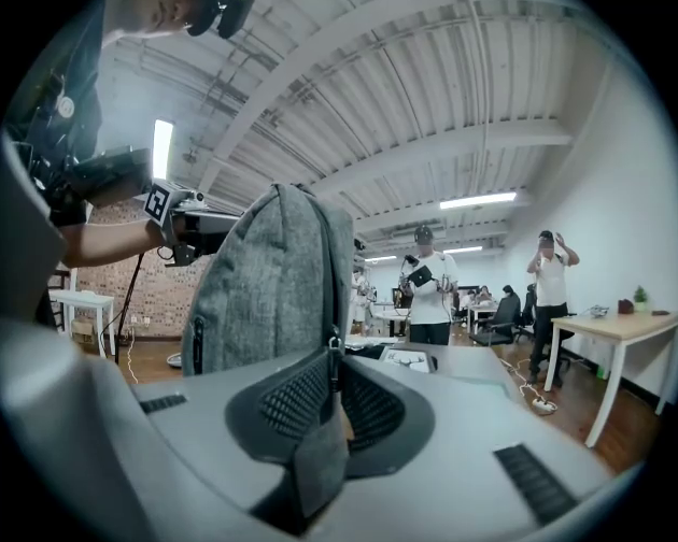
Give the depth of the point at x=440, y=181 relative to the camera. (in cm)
240.0 centimetres
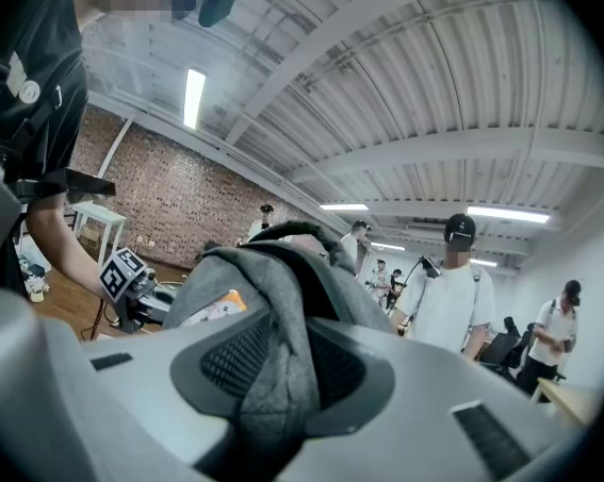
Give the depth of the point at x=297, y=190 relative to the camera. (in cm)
374.0 centimetres
